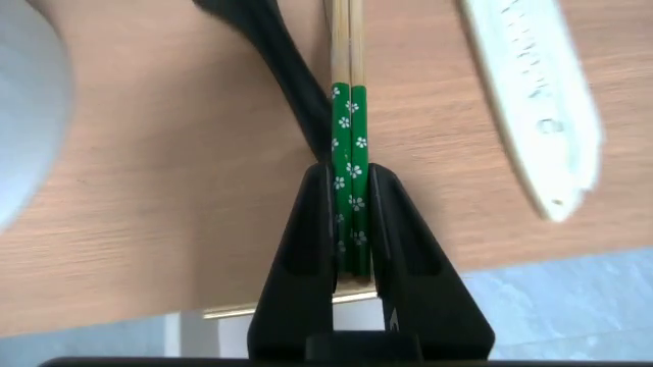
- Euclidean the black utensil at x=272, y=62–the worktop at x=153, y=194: 8 cm
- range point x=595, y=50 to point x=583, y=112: 4 cm
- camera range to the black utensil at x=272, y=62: 16 cm
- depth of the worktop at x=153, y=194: 15 cm
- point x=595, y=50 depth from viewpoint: 16 cm
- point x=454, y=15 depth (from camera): 17 cm
